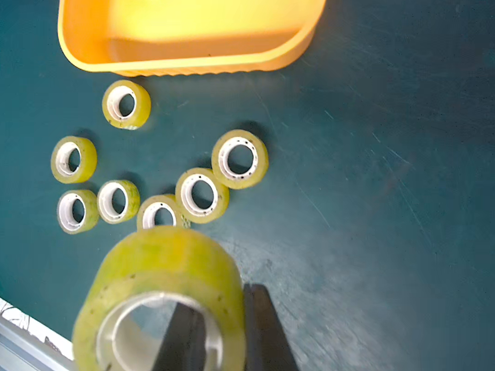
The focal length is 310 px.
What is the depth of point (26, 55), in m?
0.403
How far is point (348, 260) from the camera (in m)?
0.249
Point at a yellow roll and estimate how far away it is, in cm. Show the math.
Position in the image: (129, 121)
Opposite edges: (102, 100), (150, 108)
Span in pixels = sqrt((150 - 102)^2 + (108 - 100)^2) = 49 px
Actual span: about 5.3 cm
Depth = focal length * actual span / span in pixels = 310 * 5.3 / 49 = 33.5 cm
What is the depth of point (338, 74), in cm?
26.7
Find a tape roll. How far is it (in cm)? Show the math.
Position in the image: (236, 139)
Opposite edges: (211, 159), (268, 159)
Span in pixels = 268 - 211 = 57 px
Actual span: about 5.0 cm
Depth = focal length * actual span / span in pixels = 310 * 5.0 / 57 = 27.2 cm
